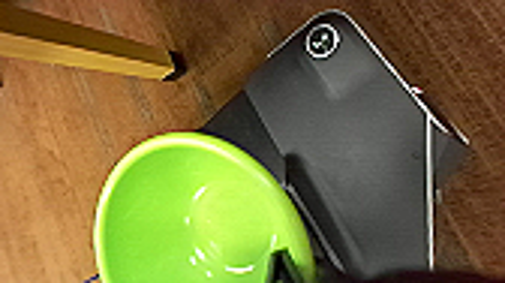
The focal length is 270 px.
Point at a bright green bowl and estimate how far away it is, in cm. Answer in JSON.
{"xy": [196, 215], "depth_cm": 16.9}
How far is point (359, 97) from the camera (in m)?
0.417
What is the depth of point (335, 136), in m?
0.439
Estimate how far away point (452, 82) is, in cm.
58.2
